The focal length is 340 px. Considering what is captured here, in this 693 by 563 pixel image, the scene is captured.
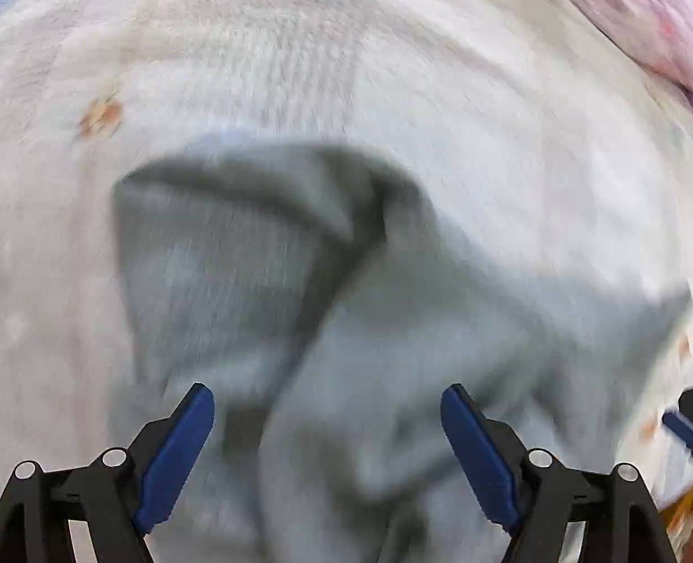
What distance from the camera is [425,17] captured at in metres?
0.186

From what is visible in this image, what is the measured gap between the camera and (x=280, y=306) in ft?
0.526

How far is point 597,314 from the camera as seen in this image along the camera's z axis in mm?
207

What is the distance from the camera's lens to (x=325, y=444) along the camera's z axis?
16.0cm

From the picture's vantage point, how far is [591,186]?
0.213 metres

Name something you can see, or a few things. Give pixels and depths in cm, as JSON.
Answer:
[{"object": "grey garment", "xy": [383, 329], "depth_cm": 16.9}, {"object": "bed", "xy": [272, 50], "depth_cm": 16.4}]

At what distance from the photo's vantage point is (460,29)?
0.192 metres

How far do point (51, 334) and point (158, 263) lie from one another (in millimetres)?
82

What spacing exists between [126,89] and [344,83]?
0.129m

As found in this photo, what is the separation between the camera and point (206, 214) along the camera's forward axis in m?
0.150

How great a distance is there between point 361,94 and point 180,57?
11.0 centimetres

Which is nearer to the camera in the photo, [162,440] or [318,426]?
[162,440]

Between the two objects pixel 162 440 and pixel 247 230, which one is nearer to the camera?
pixel 162 440

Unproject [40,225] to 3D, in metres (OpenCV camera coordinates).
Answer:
(-0.174, -0.035, 0.136)

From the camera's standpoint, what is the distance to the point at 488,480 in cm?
7.4

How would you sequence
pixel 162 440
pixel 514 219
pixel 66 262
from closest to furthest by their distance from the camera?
pixel 162 440 < pixel 66 262 < pixel 514 219

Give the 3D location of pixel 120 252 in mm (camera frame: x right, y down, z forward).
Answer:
(-113, -16, 146)

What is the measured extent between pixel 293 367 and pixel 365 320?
0.140 feet
